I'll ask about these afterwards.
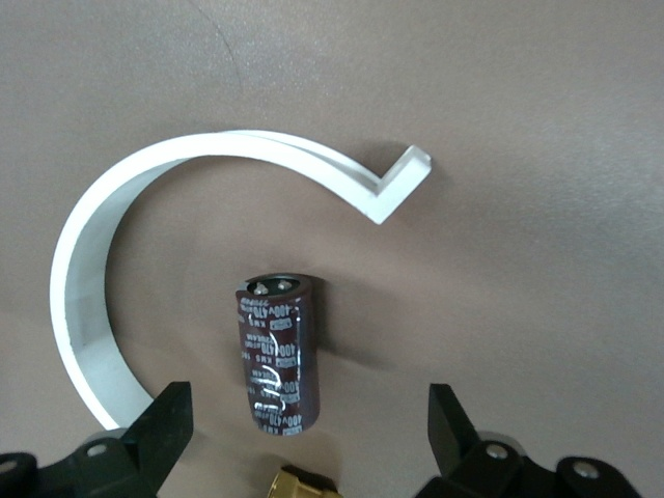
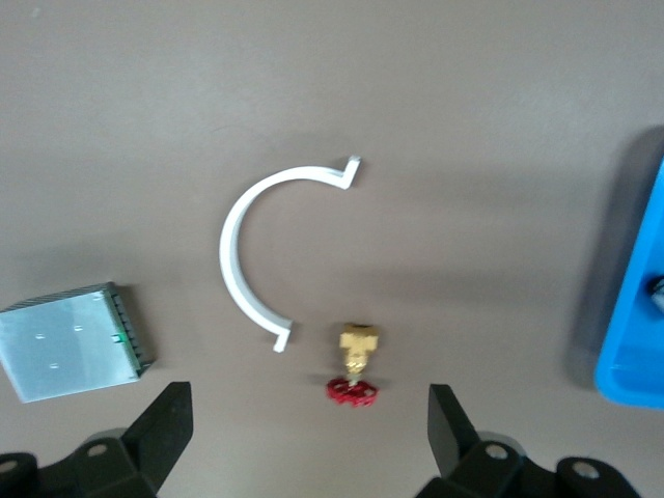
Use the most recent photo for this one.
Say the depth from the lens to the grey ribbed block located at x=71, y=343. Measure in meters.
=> ~0.387 m
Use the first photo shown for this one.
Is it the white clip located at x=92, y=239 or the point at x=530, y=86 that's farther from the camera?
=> the white clip located at x=92, y=239
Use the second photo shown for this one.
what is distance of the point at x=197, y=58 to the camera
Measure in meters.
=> ~0.349 m
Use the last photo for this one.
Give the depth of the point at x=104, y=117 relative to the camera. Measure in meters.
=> ~0.366 m
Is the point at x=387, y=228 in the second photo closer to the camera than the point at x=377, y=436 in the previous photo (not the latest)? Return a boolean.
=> false
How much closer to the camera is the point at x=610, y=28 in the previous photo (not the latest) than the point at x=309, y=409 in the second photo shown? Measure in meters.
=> 0.306 m
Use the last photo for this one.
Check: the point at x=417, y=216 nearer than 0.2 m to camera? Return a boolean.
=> false
